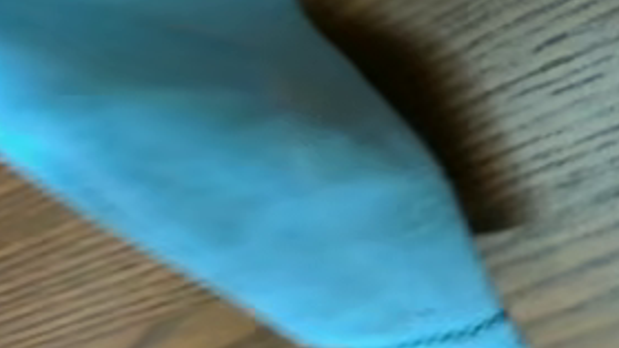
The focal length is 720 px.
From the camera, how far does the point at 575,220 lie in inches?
4.67

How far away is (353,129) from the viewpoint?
0.323 feet

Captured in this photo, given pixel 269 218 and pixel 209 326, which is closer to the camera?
pixel 269 218

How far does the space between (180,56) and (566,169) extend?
62mm

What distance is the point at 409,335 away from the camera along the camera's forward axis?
0.114m

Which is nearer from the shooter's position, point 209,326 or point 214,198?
point 214,198

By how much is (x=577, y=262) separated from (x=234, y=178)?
64 millimetres

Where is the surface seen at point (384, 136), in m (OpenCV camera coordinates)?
(0.011, -0.005, 0.099)

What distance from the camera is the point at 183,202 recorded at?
0.340ft

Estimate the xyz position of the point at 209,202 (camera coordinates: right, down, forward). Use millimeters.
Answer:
(-14, 4, 104)

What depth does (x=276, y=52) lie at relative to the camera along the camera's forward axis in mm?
102

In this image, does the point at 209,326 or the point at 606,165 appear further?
the point at 209,326

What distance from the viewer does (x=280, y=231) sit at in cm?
10.6

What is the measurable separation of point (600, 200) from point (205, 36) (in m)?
0.068

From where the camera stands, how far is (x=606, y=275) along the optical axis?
125 mm

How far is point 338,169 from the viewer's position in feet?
0.327

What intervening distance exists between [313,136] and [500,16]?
0.031 metres

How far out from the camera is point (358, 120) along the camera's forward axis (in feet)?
0.324

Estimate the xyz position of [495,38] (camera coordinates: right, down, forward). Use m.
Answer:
(0.027, -0.020, 0.101)

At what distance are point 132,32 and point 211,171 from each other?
2.3 centimetres

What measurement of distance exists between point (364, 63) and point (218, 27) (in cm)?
2.3
